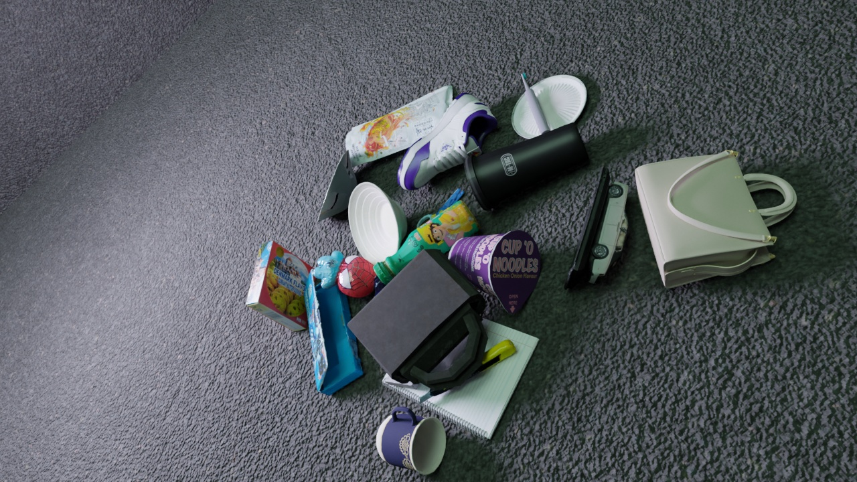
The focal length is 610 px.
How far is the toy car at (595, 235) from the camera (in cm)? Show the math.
Edges: (607, 168), (568, 288)
True size across the line of sight ≈ 20.1 cm
Size in pixels = √((607 − 568)² + (288 − 168)²) = 126 px
Distance from the camera = focal length × true size / size in pixels = 610 × 20.1 / 126 = 97.3 cm
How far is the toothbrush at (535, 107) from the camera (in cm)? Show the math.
Edges: (521, 73), (545, 132)
True size across the line of sight ≈ 12.5 cm
Size in pixels = √((545 − 521)² + (132 − 73)²) = 64 px
Distance from the camera = focal length × true size / size in pixels = 610 × 12.5 / 64 = 119.1 cm
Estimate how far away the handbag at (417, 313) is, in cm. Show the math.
Edges: (388, 282), (476, 373)
True size across the line of sight ≈ 20.6 cm
Size in pixels = √((476 − 388)² + (373 − 282)²) = 127 px
Distance from the camera = focal length × true size / size in pixels = 610 × 20.6 / 127 = 98.9 cm
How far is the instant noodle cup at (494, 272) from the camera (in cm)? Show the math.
Edges: (455, 242), (527, 300)
True size across the line of sight ≈ 15.7 cm
Size in pixels = √((527 − 455)² + (300 − 242)²) = 92 px
Distance from the camera = focal length × true size / size in pixels = 610 × 15.7 / 92 = 104.1 cm
